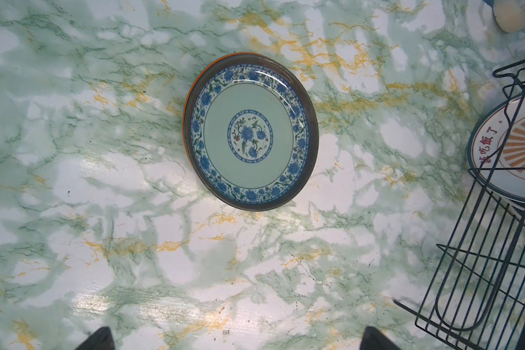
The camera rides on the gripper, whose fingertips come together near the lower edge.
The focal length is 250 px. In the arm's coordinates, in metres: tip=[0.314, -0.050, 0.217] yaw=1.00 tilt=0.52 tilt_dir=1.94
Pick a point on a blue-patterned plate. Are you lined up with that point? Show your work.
Blue-patterned plate: at (249, 134)
Spot straight below the gripper: (174, 234)
Offset right in the image ≈ 0.078 m
Offset up in the image ≈ 0.103 m
Image right, in the arm's axes = (cos(yaw), sin(yaw)) = (cos(1.00), sin(1.00)) = (0.540, 0.841)
Image up, in the arm's axes = (-sin(yaw), cos(yaw)) = (-0.841, 0.540)
Move = offset right · image right + offset up · image up = 0.078 · (0.540, 0.841) + 0.103 · (-0.841, 0.540) = (-0.045, 0.121) m
Target = tip + move = (0.314, -0.050) + (-0.045, 0.121) = (0.269, 0.071) m
Length of the move = √((-0.045)² + 0.121²) = 0.129 m
Lined up (within 0.02 m)? 0.129 ≥ 0.02, so no
